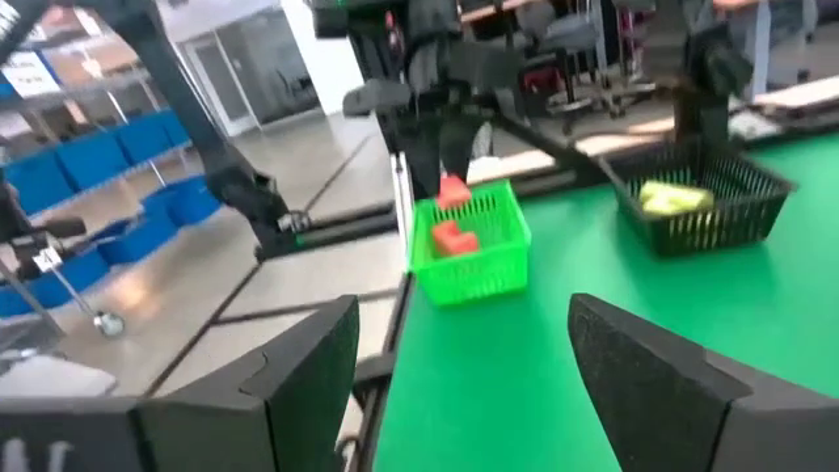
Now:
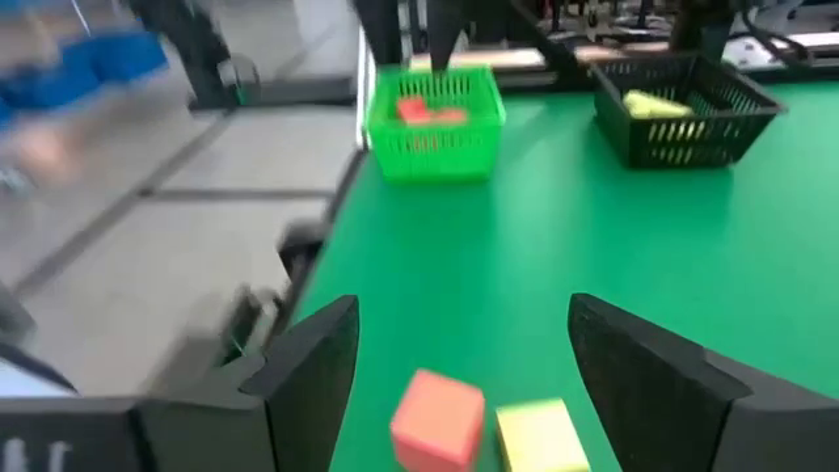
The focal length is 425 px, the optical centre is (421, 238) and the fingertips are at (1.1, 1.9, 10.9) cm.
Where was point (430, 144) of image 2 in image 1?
[468, 271]
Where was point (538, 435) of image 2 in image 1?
out of view
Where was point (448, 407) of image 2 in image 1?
out of view
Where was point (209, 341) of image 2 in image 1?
out of view
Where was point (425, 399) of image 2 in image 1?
out of view
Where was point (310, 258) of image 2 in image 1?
[380, 390]
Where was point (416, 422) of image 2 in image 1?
out of view
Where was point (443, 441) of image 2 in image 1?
out of view
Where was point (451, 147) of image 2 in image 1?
[487, 270]
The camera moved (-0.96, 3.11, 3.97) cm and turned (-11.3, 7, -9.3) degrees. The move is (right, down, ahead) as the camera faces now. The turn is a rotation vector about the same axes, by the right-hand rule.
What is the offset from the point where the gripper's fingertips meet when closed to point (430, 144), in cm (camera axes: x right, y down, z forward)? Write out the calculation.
Match in image 1: (468, 271)
Lens distortion: small
With the camera's turn undone = (468, 271) rotated by (11.3, -7, 9.3) degrees = (417, 190)
Disparity in y = 190 - 144 = 46 px
Pixels from centre = 190 - 238 = -48 px
Depth = (focal length * move down - pixels from centre * move ahead) / disparity = (425 * 3.11 - (-48) * 3.97) / 46 = (1321.75 - (-190.56)) / 46 = 1512.31 / 46 = 32.9 cm
Right of the camera = (x - centre x) * depth / focal length = (430 - 421) * 32.9 / 425 = 0.7 cm
Down from the camera = (y - centre y) * depth / focal length = (144 - 238) * 32.9 / 425 = -7.3 cm
Offset = (right, down, depth) - fingertips = (0.7, -7.3, 32.9) - (1.1, 1.9, 10.9) = (-0.4, -9.2, 22.0) cm
Would closing now pinch that exact spot? no
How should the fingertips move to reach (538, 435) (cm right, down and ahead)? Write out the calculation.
Match in image 1: out of view, so can't triangulate
Depth: about 17.6 cm
Right of the camera: about 4.9 cm
Down from the camera: about 8.3 cm
Offset = (right, down, depth) - fingertips = (4.9, 8.3, 17.6) - (1.1, 1.9, 10.9) = (3.8, 6.4, 6.7) cm
Would closing now pinch that exact spot? no
